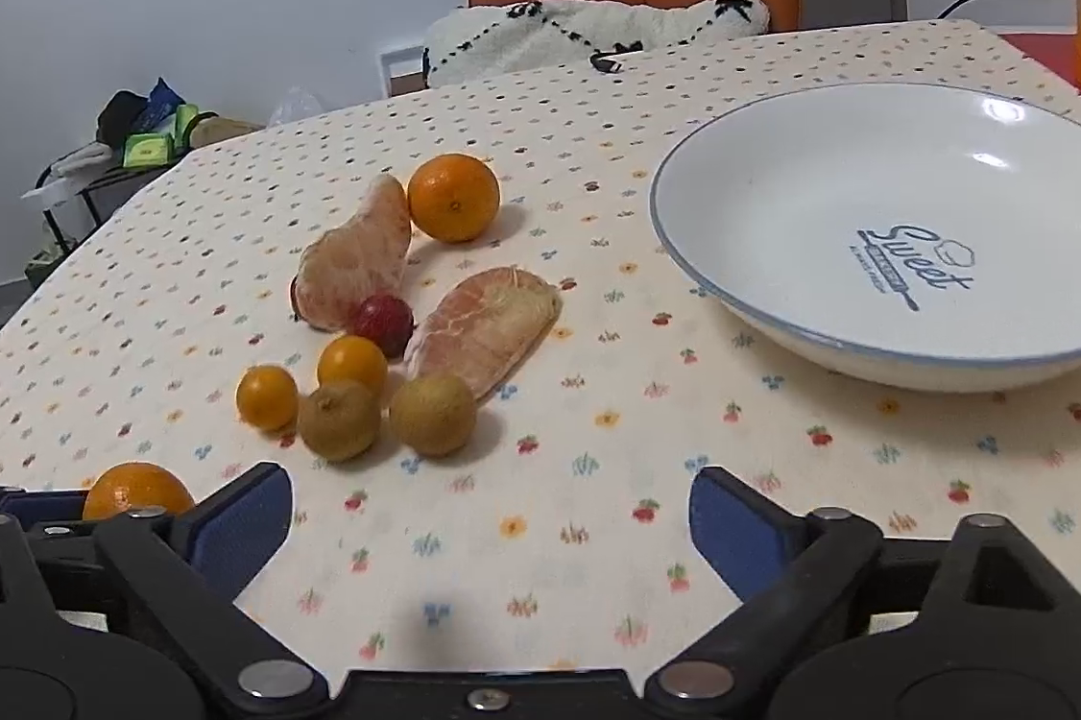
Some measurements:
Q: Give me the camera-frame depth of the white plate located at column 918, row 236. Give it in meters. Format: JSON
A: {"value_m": 0.250}
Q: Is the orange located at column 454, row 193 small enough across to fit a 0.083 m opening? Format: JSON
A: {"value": true}
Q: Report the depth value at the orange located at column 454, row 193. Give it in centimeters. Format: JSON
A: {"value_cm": 32.3}
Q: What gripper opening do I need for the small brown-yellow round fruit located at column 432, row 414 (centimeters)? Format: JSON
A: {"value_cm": 2.7}
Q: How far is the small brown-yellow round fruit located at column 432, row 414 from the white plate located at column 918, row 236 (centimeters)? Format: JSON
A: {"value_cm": 20.1}
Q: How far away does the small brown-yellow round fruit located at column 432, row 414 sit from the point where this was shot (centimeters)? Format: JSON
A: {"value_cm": 21.8}
